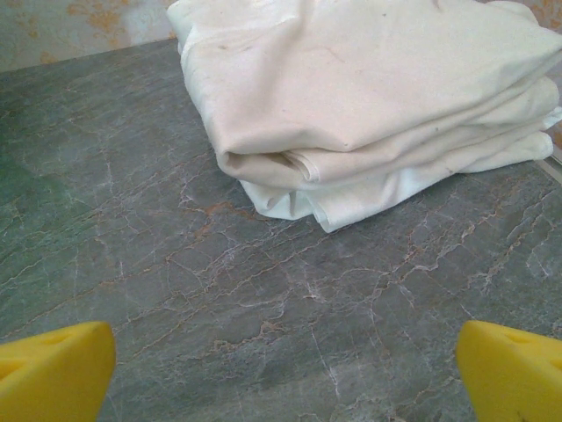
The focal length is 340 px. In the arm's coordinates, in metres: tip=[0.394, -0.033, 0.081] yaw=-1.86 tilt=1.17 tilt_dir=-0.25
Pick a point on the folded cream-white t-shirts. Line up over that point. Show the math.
Folded cream-white t-shirts: at (369, 98)
Going straight down, the gripper lands at: (299, 395)
Error right in the image ≈ 0.046 m
Error up in the image ≈ 0.139 m
Image right, in the arm's axes = (cos(yaw), sin(yaw)) = (cos(-1.86), sin(-1.86)) = (-0.285, -0.958)
Image up, in the arm's axes = (-sin(yaw), cos(yaw)) = (0.958, -0.285)
Move = error right × image right + error up × image up = 0.046 × (-0.285, -0.958) + 0.139 × (0.958, -0.285) = (0.120, -0.084) m
Goal = tip + move = (0.394, -0.033) + (0.120, -0.084) = (0.514, -0.117) m
Length of the move = √(0.120² + (-0.084)²) = 0.146 m
Lined up before moving (within 0.02 m)? 0.146 ≥ 0.02, so no
